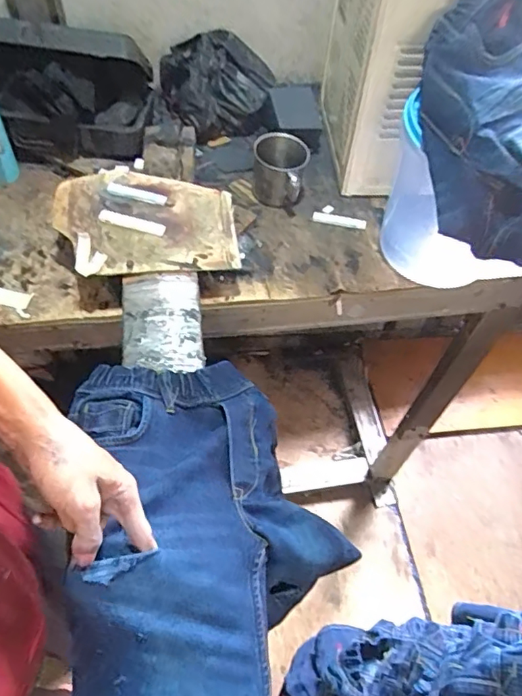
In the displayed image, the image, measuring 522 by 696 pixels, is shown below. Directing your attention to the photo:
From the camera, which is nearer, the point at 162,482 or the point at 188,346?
the point at 162,482

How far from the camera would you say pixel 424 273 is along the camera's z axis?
2.626ft

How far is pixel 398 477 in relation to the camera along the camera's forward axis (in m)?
1.50

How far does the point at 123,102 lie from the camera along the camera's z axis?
2.789ft

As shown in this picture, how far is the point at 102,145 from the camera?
2.846 feet

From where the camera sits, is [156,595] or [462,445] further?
[462,445]

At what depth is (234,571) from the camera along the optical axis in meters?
0.47

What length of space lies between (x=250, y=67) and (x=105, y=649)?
87.5 cm

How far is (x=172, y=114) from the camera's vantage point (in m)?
0.94

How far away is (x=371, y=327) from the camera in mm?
1708

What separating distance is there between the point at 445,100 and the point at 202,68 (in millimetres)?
422

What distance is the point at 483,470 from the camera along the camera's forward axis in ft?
5.03

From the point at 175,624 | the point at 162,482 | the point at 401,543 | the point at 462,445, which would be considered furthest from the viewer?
the point at 462,445

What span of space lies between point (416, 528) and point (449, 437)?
0.992 ft

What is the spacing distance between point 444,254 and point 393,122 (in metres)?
0.20

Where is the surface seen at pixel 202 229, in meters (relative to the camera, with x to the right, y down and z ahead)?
(-0.080, -0.147, 0.741)

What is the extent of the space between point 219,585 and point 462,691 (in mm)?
239

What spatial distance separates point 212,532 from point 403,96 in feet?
2.04

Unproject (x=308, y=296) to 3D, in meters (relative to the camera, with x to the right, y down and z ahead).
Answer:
(0.068, -0.061, 0.768)

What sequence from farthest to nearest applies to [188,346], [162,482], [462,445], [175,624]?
[462,445] → [188,346] → [162,482] → [175,624]

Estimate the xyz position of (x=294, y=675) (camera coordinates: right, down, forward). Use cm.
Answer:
(6.7, 66.8, 95.0)

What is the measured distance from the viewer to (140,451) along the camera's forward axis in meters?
0.51

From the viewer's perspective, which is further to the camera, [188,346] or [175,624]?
[188,346]
